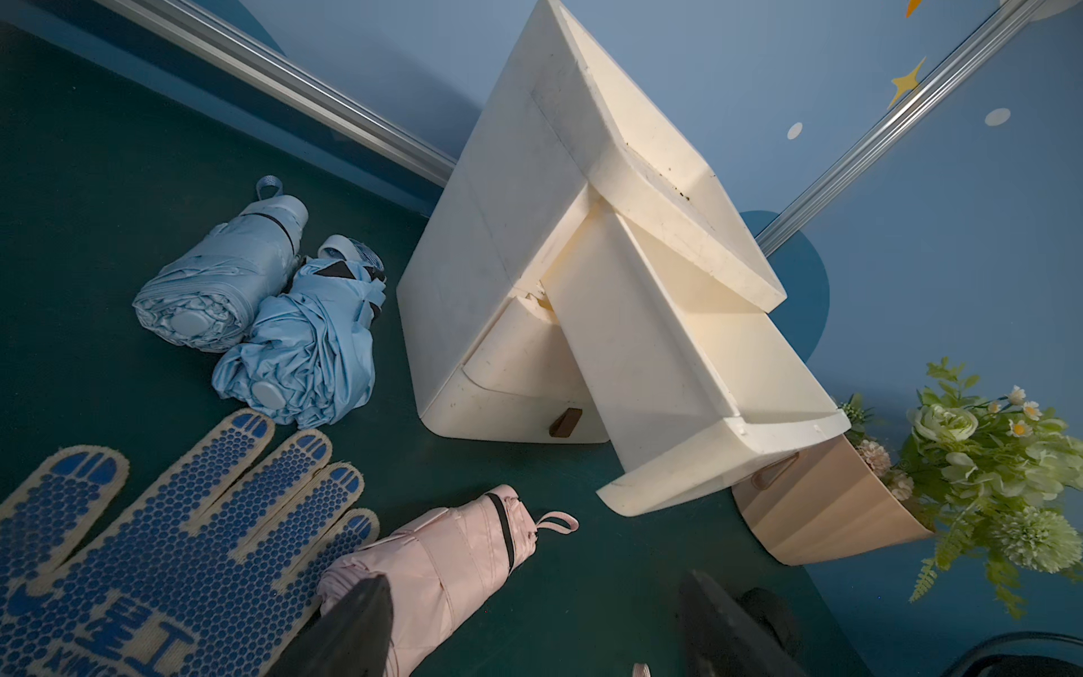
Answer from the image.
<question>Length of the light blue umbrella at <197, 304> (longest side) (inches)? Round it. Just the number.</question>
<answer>6</answer>
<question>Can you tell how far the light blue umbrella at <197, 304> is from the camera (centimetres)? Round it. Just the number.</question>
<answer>22</answer>
